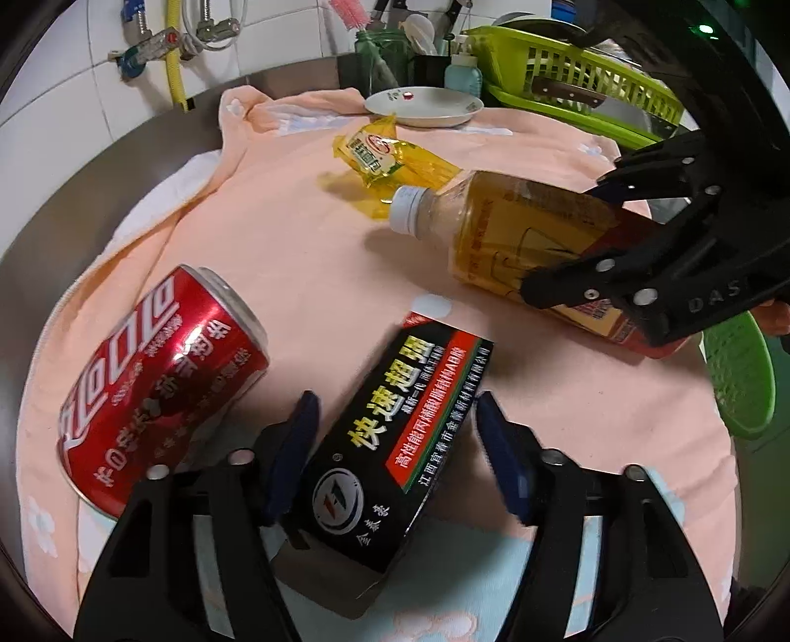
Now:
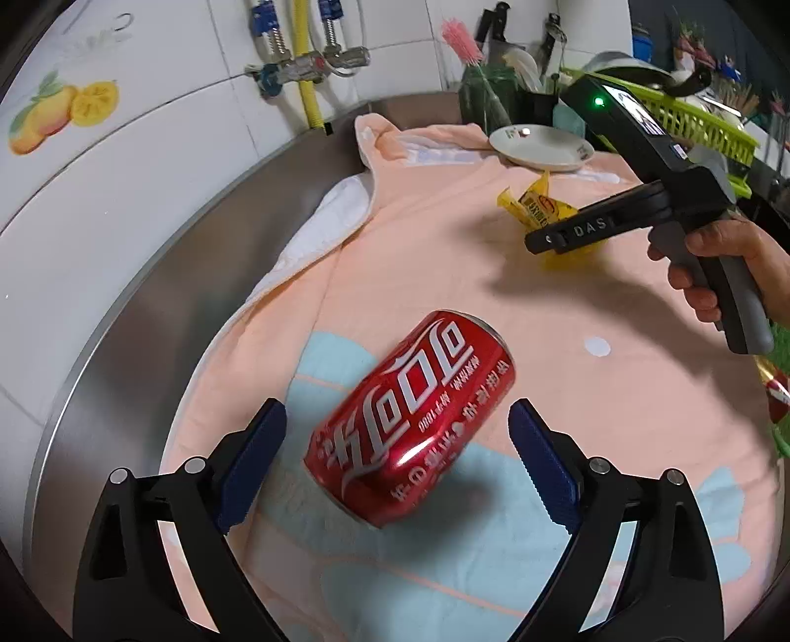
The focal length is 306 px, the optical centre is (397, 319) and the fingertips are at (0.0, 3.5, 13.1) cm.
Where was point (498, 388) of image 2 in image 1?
[212, 355]
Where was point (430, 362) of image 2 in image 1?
[137, 325]
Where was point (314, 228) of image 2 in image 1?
[147, 203]
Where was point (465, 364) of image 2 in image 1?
[165, 325]
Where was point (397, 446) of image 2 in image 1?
[95, 419]
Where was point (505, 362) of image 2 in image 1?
[225, 324]
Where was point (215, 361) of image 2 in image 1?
[48, 346]
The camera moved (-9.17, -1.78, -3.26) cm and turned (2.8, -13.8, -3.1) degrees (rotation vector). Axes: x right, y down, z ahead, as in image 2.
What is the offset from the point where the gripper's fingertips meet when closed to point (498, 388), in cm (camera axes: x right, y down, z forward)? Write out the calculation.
Same point in image 1: (212, 355)
Lens distortion: too large to triangulate
Estimated depth ≈ 14.0 cm
Right of the camera ≈ 4.9 cm
Down from the camera ≈ 3.3 cm
From the fingertips = (right, down, depth) - fingertips = (4.9, 3.3, 14.0) - (0.0, 3.5, 13.1) = (4.9, -0.2, 0.9) cm
Between the fingers? maybe
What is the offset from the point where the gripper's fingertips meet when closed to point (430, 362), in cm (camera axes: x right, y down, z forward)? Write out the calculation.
Same point in image 1: (137, 325)
Lens distortion: too large to triangulate
Estimated depth ≈ 13.9 cm
Right of the camera = (x - centre x) · depth / focal length = (430 - 397) · 13.9 / 306 = 1.5 cm
Down from the camera = (y - centre y) · depth / focal length = (362 - 319) · 13.9 / 306 = 2.0 cm
From the fingertips = (right, down, depth) - fingertips = (1.5, 2.0, 13.9) - (0.0, 3.5, 13.1) = (1.5, -1.5, 0.8) cm
Between the fingers? maybe
